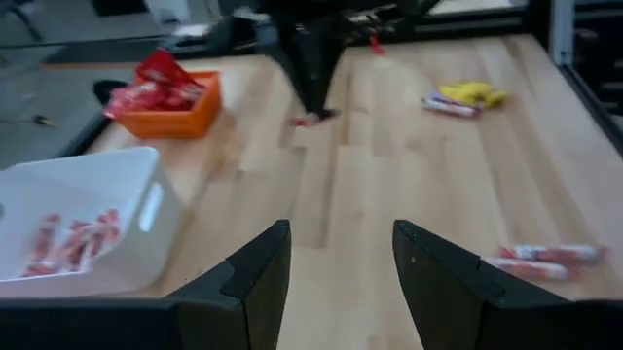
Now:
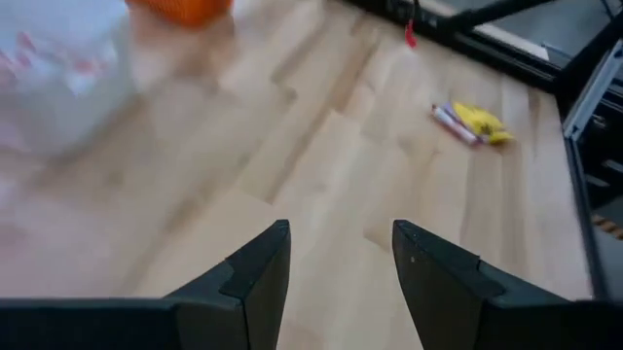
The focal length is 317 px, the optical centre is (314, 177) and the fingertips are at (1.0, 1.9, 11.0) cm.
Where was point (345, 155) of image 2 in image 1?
[366, 178]
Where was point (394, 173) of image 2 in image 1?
[415, 174]
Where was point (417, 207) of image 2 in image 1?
[447, 195]
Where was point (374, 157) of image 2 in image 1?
[391, 169]
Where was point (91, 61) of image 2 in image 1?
[148, 200]
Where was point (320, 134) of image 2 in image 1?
[339, 171]
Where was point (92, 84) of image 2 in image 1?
[154, 216]
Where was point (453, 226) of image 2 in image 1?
[487, 197]
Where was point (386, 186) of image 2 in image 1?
[413, 189]
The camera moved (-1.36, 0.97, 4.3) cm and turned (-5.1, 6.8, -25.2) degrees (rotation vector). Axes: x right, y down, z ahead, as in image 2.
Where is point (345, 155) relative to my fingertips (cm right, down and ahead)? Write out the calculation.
Match in image 1: (366, 178)
Lens distortion: small, but the point shifts too little to triangulate reliably
Estimated depth: about 34.2 cm
Right of the camera = (x - centre x) * depth / focal length = (345 - 314) * 34.2 / 317 = 3.3 cm
Down from the camera = (y - centre y) * depth / focal length = (155 - 177) * 34.2 / 317 = -2.4 cm
From the fingertips = (right, down, depth) - fingertips = (3.3, -2.4, 34.2) - (1.0, 1.9, 11.0) = (2.3, -4.3, 23.2) cm
Between the fingers? no
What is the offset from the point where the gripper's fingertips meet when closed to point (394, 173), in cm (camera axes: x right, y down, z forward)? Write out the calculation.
Match in image 1: (415, 174)
Lens distortion: small
With the camera's turn undone = (415, 174) rotated by (5.1, -6.8, 25.2) degrees = (374, 181)
Disparity in x = 374 - 394 = -20 px
Pixels from centre = 374 - 314 = 60 px
Depth = (focal length * move right - pixels from centre * move ahead) / disparity = (317 * (-1.36) - 60 * 4.3) / (-20) = (-431.12 - 258) / (-20) = -689.12 / (-20) = 34.5 cm
Right of the camera = (x - centre x) * depth / focal length = (394 - 314) * 34.5 / 317 = 8.7 cm
Down from the camera = (y - centre y) * depth / focal length = (173 - 177) * 34.5 / 317 = -0.4 cm
From the fingertips = (right, down, depth) - fingertips = (8.7, -0.4, 34.5) - (1.0, 1.9, 11.0) = (7.7, -2.3, 23.5) cm
Between the fingers? no
